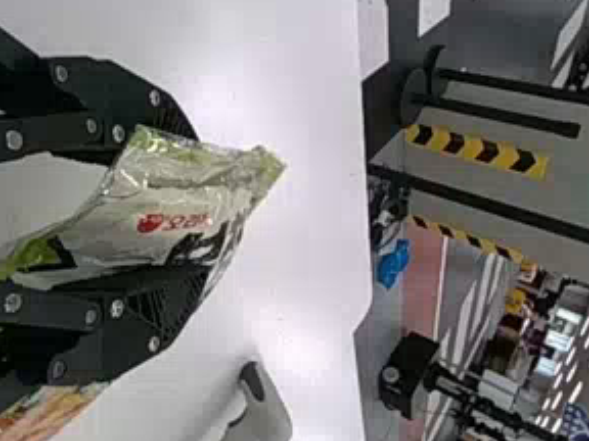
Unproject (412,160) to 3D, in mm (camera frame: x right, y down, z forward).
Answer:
(708, -363, 2599)

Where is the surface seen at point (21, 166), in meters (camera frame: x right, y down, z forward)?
(-0.153, -0.031, 0.271)

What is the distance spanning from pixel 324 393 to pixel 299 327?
23.5 cm

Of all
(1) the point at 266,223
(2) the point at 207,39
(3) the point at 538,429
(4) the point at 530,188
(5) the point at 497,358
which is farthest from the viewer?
(5) the point at 497,358

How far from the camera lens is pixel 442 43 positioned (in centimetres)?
252.8

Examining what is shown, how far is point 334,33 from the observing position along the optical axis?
0.455 metres

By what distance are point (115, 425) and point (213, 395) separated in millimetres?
123

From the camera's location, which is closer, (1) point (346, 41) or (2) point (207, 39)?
(2) point (207, 39)

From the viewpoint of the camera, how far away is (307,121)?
1.538ft

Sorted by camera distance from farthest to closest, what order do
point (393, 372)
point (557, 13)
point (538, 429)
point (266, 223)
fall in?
point (557, 13) > point (393, 372) > point (538, 429) > point (266, 223)

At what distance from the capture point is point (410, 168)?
2.635 metres

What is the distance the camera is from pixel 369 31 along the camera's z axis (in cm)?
187.0

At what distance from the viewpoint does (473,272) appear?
581.1 centimetres

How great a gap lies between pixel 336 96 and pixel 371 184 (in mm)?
1877

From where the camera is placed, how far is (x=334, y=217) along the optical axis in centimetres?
58.7

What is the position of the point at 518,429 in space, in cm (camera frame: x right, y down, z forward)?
(179.4, 169.0, 334.7)

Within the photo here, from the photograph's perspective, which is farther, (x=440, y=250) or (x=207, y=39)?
(x=440, y=250)

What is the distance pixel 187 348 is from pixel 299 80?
0.280 m

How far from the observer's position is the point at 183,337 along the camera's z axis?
0.427 m

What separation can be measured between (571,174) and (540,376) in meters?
10.809

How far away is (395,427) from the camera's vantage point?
15.718 ft

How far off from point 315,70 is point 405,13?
1.900m
